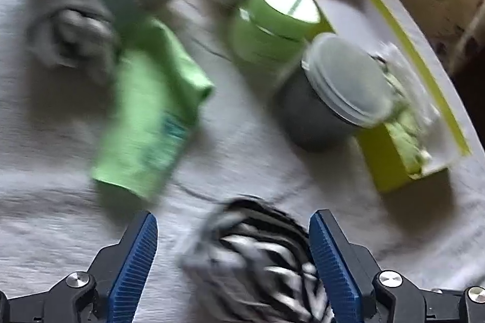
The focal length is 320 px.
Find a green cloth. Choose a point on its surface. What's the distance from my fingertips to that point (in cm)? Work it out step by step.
Where the fingertips would meet: at (230, 217), depth ≈ 13.1 cm
Green cloth: at (161, 87), depth ≈ 18.9 cm
Forward = object depth - fingertip depth = 18.9 - 13.1 = 5.8 cm
Right of the fingertips ≈ -4.2 cm
Down from the fingertips ≈ -6.3 cm
Straight-line distance = √(forward² + right² + down²) = √(5.8² + (-4.2)² + (-6.3)²) = 9.5 cm
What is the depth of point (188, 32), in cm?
23.8
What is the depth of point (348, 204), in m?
0.220
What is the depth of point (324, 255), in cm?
9.6
